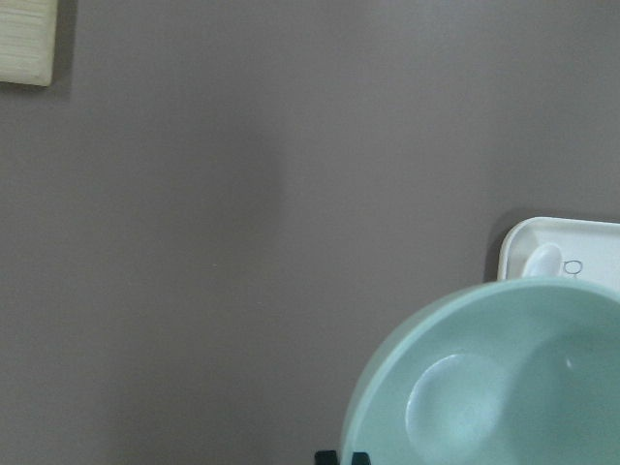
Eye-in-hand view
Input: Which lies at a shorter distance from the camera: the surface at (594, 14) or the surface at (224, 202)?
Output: The surface at (224, 202).
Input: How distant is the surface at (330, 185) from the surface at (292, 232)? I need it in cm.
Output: 4.9 cm.
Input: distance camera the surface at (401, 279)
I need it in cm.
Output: 37.5 cm.
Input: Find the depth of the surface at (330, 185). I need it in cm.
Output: 35.8 cm.
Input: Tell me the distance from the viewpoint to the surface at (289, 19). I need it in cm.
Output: 34.6 cm.
